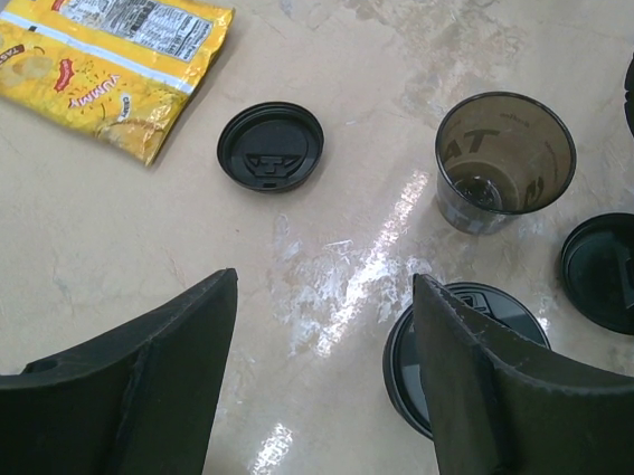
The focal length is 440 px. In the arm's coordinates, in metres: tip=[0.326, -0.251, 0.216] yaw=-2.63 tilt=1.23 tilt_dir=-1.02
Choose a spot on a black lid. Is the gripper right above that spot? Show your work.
Black lid: pixel (271, 142)
Spot straight below the gripper: (362, 341)
Gap right in the image ≈ -0.078 m
Gap up in the image ≈ 0.171 m
Image right, in the arm's axes = (cos(yaw), sin(yaw)) = (cos(-2.63), sin(-2.63)) = (-0.872, -0.490)
Image up, in the arm's axes = (-sin(yaw), cos(yaw)) = (0.490, -0.872)
Move = gap right × image right + gap up × image up = -0.078 × (-0.872, -0.490) + 0.171 × (0.490, -0.872) = (0.152, -0.111) m
Target = tip + move = (0.326, -0.251) + (0.152, -0.111) = (0.478, -0.362) m
Length of the move = √(0.152² + (-0.111)²) = 0.188 m
Lined up (within 0.02 m)? 0.188 ≥ 0.02, so no
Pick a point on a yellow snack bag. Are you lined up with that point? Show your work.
Yellow snack bag: pixel (107, 56)
Spot straight below the gripper: (362, 341)
Gap right in the image ≈ -0.236 m
Gap up in the image ≈ 0.258 m
Image right, in the arm's axes = (cos(yaw), sin(yaw)) = (cos(-2.63), sin(-2.63)) = (-0.872, -0.490)
Image up, in the arm's axes = (-sin(yaw), cos(yaw)) = (0.490, -0.872)
Move = gap right × image right + gap up × image up = -0.236 × (-0.872, -0.490) + 0.258 × (0.490, -0.872) = (0.332, -0.109) m
Target = tip + move = (0.326, -0.251) + (0.332, -0.109) = (0.658, -0.360) m
Length of the move = √(0.332² + (-0.109)²) = 0.349 m
Lined up (within 0.02 m)? 0.349 ≥ 0.02, so no
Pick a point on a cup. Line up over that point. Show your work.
Cup: pixel (504, 151)
Spot straight below the gripper: (362, 341)
Gap right in the image ≈ 0.116 m
Gap up in the image ≈ 0.138 m
Image right, in the arm's axes = (cos(yaw), sin(yaw)) = (cos(-2.63), sin(-2.63)) = (-0.872, -0.490)
Image up, in the arm's axes = (-sin(yaw), cos(yaw)) = (0.490, -0.872)
Move = gap right × image right + gap up × image up = 0.116 × (-0.872, -0.490) + 0.138 × (0.490, -0.872) = (-0.034, -0.177) m
Target = tip + move = (0.326, -0.251) + (-0.034, -0.177) = (0.292, -0.428) m
Length of the move = √((-0.034)² + (-0.177)²) = 0.180 m
Lined up already (within 0.02 m)? 0.180 ≥ 0.02, so no
